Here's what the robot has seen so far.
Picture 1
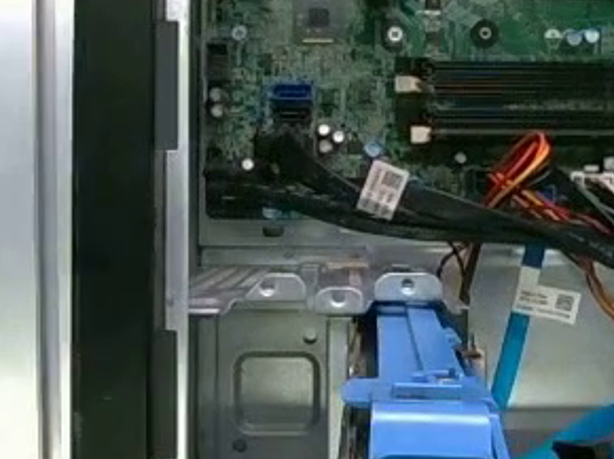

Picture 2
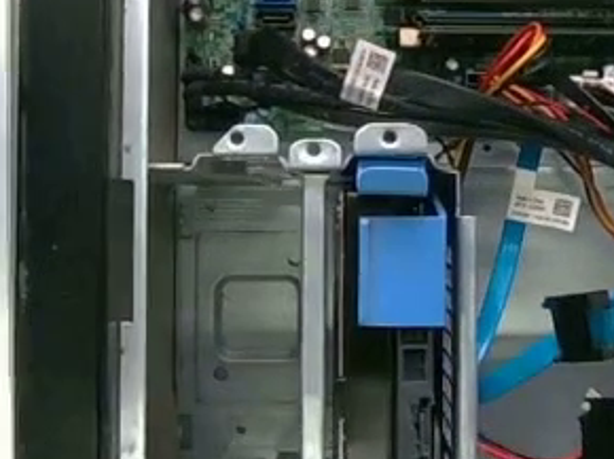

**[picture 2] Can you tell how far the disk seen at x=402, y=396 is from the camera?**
206 mm

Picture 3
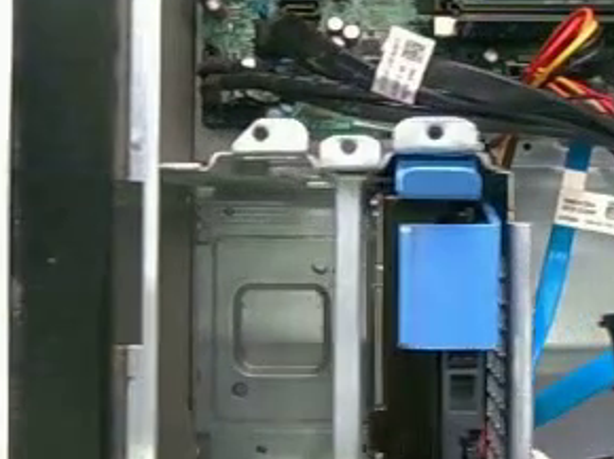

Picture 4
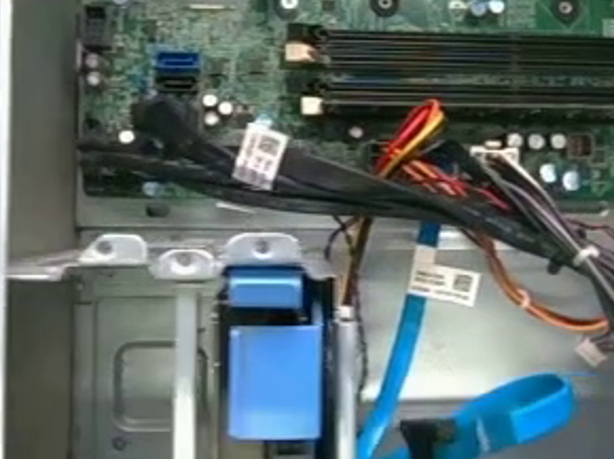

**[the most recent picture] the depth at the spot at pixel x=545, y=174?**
332 mm

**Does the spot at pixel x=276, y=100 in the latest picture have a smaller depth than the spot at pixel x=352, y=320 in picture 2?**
no

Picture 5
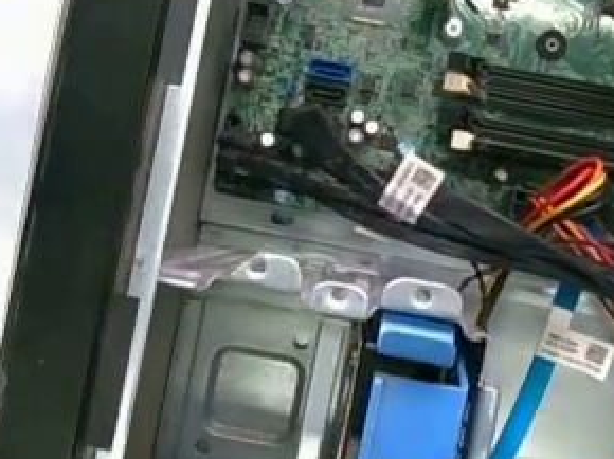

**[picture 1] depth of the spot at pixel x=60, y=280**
386 mm

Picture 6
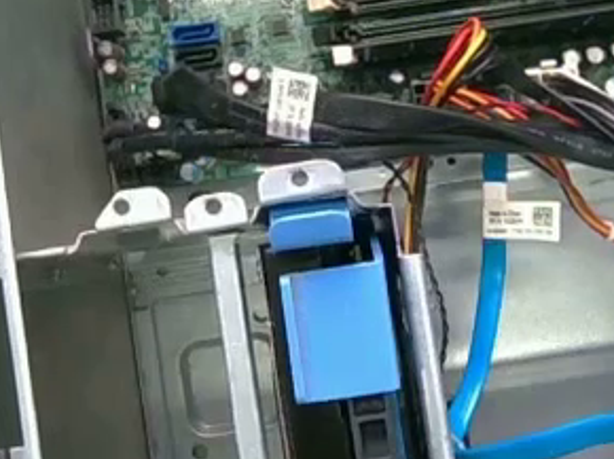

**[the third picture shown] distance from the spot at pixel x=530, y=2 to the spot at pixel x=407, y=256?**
167 mm

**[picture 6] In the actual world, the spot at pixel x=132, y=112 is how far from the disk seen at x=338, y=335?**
173 mm

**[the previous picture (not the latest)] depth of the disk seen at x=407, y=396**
184 mm

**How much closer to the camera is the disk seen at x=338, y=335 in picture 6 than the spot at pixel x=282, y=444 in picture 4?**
34 mm

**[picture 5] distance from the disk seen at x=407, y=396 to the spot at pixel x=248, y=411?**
169 mm

